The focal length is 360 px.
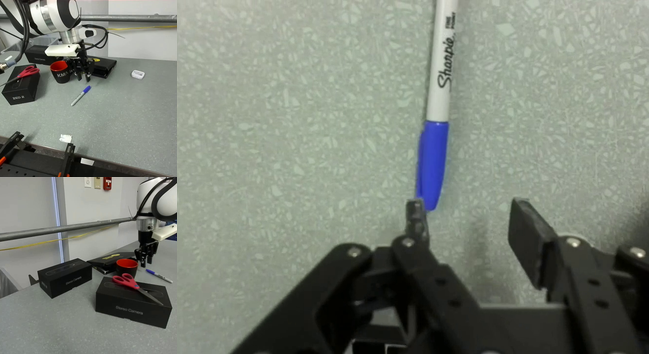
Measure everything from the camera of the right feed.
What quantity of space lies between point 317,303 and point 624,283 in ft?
0.308

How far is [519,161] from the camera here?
0.674 feet

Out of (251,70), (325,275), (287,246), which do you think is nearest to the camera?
(325,275)

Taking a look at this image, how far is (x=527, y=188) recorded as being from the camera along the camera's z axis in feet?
0.686

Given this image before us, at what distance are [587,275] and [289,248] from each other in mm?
194

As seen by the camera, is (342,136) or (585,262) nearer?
(585,262)

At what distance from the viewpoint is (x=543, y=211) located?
211mm

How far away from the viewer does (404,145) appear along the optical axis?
0.694 feet

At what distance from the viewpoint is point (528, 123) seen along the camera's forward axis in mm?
199

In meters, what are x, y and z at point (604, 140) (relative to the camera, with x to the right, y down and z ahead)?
(0.102, -0.020, 0.197)

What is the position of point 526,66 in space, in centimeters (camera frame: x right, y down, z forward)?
(5.9, -5.8, 19.1)

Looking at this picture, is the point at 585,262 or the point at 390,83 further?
the point at 390,83

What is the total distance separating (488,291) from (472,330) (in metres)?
0.162

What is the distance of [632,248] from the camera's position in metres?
0.120

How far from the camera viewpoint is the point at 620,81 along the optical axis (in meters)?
0.188

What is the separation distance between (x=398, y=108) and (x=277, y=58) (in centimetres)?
7.6

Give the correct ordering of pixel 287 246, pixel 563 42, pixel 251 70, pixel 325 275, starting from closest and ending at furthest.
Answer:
pixel 325 275 → pixel 563 42 → pixel 251 70 → pixel 287 246

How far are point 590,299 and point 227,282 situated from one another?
24.8 centimetres

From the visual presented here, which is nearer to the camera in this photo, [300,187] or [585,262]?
[585,262]

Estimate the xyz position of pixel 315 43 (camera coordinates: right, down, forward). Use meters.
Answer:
(-0.055, -0.075, 0.201)

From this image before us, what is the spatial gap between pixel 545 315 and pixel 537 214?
0.198 feet

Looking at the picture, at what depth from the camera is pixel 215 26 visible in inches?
8.10

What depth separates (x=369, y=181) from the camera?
221 millimetres
